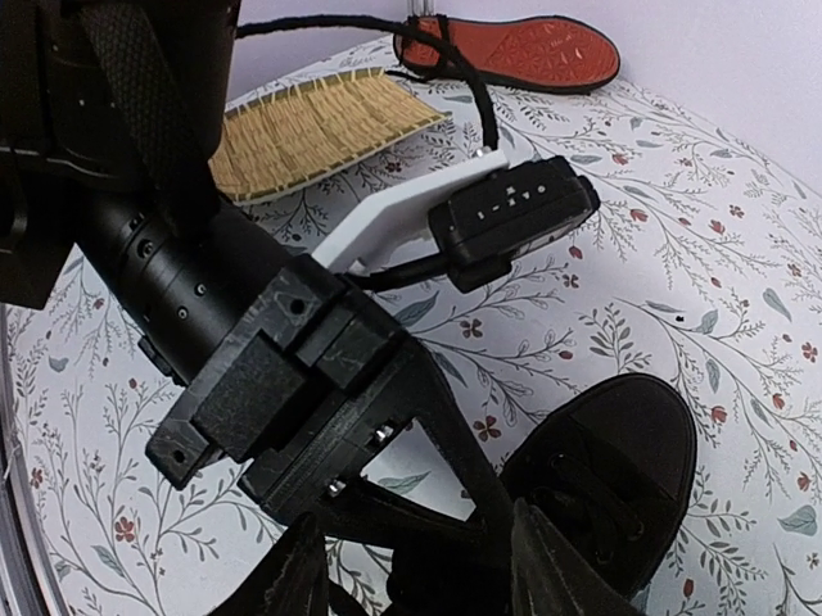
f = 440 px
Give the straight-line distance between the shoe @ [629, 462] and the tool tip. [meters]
0.112 m
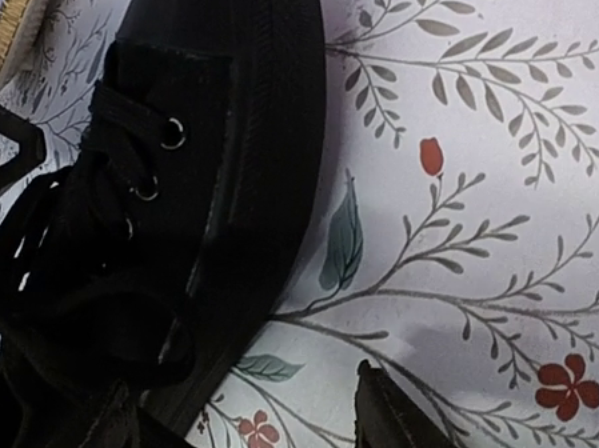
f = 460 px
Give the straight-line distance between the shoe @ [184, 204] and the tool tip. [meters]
0.049 m
